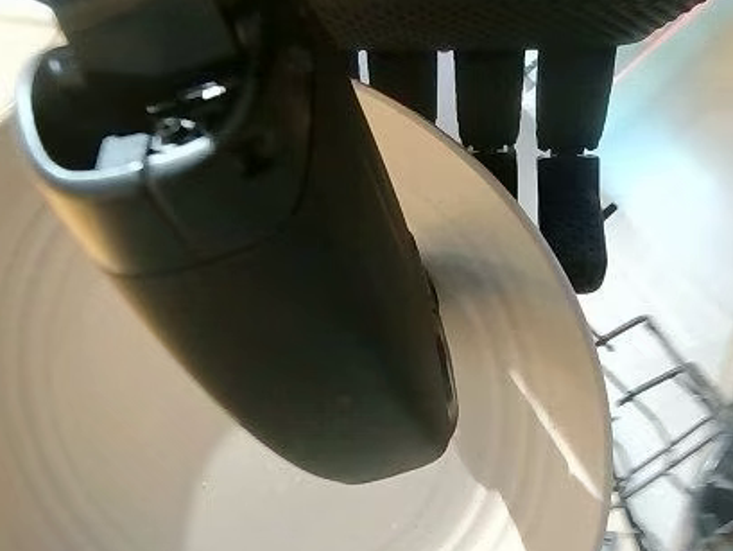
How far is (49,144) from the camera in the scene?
5.7 cm

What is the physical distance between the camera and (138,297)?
0.211 ft

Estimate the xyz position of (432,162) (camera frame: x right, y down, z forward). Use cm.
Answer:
(1.2, -2.1, 10.0)

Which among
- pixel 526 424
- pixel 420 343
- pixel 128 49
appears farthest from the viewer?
pixel 526 424

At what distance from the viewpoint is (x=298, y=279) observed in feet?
0.20

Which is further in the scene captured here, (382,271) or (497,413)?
(497,413)

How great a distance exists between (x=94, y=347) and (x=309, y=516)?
0.246 feet

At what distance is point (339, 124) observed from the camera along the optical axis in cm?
5.9

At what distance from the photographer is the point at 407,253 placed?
0.08 m

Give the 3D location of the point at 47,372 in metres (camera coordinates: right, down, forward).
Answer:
(-0.084, 0.025, 0.156)

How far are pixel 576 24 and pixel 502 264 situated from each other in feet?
0.15

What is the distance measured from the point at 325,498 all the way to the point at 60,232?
9.7cm

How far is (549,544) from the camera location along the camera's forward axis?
0.12 metres

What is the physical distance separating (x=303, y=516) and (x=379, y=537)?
0.02 metres

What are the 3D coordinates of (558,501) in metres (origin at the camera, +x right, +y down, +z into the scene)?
(0.044, 0.052, 0.123)

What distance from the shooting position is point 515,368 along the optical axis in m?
0.12

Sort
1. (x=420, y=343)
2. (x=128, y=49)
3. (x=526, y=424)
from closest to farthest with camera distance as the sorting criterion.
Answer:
1. (x=128, y=49)
2. (x=420, y=343)
3. (x=526, y=424)

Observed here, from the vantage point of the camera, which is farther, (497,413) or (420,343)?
(497,413)

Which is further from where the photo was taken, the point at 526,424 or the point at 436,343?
the point at 526,424

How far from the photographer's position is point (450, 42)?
0.08m

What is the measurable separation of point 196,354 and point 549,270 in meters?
0.06

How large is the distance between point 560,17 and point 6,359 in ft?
0.50

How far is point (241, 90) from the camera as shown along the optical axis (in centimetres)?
5.2
